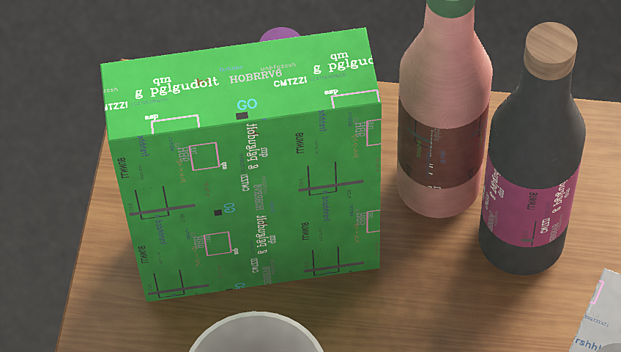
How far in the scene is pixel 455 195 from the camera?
1181mm

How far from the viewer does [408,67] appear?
1.088 meters

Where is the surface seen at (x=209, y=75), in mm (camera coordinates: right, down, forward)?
(-61, -60, 1023)

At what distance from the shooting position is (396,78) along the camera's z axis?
234.5 cm

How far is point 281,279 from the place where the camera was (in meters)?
1.177

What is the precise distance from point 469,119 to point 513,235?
88 mm

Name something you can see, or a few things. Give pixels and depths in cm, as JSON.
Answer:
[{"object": "bottle", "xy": [533, 158], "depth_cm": 105.6}]

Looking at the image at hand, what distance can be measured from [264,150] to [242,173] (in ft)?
0.088

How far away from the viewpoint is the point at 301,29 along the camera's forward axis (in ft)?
7.852

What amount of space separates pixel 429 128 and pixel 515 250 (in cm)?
10.9

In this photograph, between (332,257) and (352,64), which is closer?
(352,64)

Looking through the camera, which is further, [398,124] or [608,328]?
[398,124]

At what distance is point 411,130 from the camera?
1125 mm

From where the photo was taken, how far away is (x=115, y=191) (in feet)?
4.014

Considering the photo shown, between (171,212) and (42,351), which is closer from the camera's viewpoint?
(171,212)

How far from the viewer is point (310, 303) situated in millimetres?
1171

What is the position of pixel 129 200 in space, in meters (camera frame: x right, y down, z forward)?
(-0.113, 0.015, 1.060)

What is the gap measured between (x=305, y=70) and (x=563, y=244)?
260 millimetres
